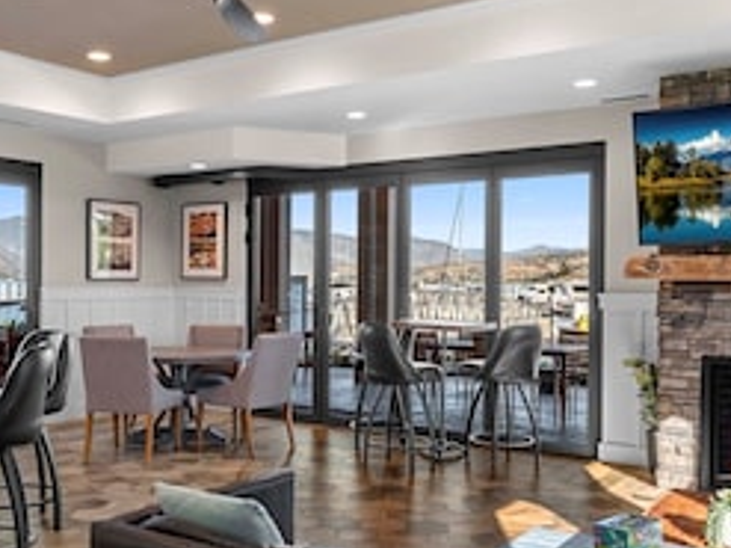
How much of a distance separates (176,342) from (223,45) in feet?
12.3

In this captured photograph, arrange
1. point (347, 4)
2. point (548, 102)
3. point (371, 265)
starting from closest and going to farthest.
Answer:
1. point (347, 4)
2. point (548, 102)
3. point (371, 265)

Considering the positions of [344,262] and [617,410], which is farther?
[344,262]

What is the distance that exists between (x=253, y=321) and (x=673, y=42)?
15.8 ft

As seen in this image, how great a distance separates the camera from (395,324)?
657 centimetres

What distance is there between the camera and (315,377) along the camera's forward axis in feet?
25.2

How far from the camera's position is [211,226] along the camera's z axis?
27.1 ft

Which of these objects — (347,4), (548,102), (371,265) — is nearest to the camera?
(347,4)

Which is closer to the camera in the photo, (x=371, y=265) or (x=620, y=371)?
(x=620, y=371)

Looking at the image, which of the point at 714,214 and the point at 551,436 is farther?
the point at 551,436

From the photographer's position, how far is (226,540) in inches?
80.5

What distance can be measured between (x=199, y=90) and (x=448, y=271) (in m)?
2.42

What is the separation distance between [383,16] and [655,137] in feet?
5.81

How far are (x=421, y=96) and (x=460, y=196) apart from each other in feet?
4.31

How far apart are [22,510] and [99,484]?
6.06 feet

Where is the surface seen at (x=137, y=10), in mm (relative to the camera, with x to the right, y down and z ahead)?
(-1307, -1497, 4841)

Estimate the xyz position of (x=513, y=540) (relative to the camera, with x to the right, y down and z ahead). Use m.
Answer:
(0.72, 1.31, 4.19)

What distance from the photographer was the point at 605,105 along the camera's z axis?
19.9 feet

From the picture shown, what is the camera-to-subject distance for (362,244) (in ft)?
24.5

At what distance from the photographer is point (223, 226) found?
8.20m

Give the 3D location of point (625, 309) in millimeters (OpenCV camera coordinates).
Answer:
(1793, 252, 6005)

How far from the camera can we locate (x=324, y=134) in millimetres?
7248

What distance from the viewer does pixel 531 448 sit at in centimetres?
636
